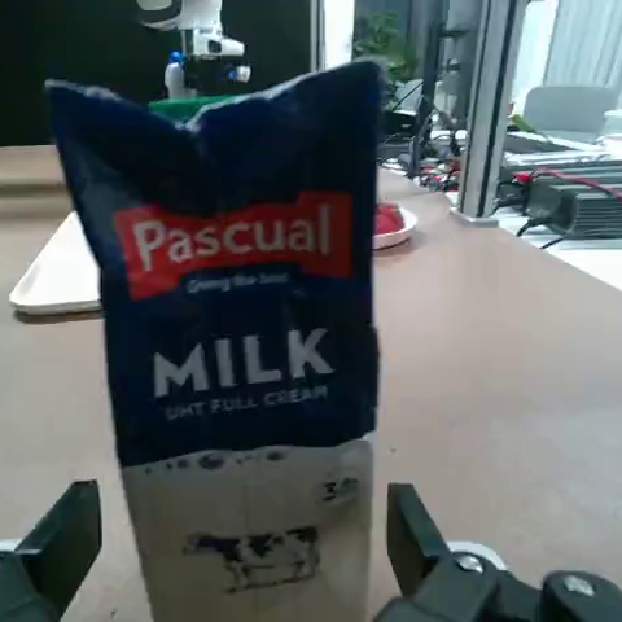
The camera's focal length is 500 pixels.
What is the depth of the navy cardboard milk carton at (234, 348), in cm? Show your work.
Physical size ≈ 6.5 cm
Edge pixels: (106, 357), (375, 340)
Apparent size = √((375 − 106)² + (357 − 340)²) = 270 px
Distance = focal length × physical size / apparent size = 500 × 6.5 / 270 = 12.0 cm
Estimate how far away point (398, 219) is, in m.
0.648
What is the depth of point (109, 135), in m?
0.095
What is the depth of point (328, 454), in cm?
13.4
